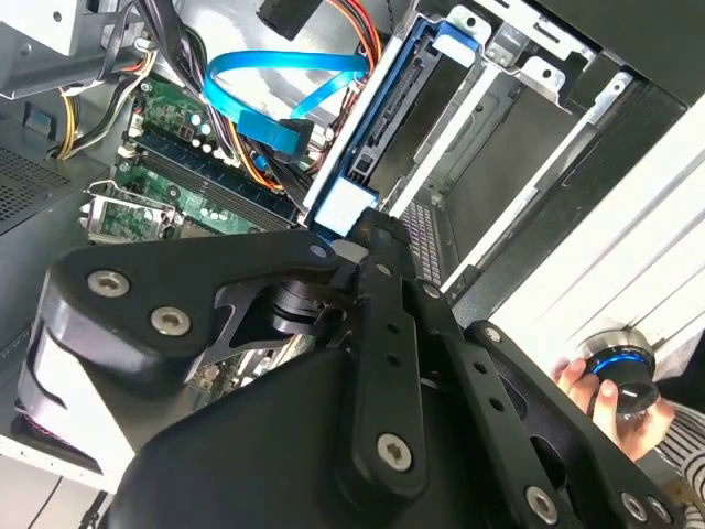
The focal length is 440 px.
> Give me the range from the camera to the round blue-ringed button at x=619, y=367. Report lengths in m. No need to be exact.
0.40
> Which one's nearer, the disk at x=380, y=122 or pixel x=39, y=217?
disk at x=380, y=122
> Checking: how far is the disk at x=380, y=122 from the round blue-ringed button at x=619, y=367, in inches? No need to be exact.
14
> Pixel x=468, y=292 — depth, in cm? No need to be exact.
21
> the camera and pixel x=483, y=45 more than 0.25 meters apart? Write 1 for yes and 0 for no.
0
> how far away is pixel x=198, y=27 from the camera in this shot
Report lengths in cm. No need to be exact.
32
